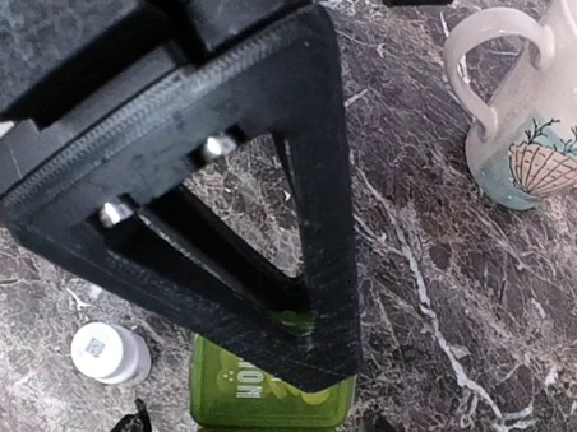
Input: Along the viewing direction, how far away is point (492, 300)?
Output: 25.3 centimeters
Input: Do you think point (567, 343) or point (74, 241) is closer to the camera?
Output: point (74, 241)
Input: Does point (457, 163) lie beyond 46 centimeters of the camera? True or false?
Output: false
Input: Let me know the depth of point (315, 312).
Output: 8.8 centimeters
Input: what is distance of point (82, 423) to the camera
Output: 20.2 centimeters
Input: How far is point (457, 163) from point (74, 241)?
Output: 26.6 centimeters
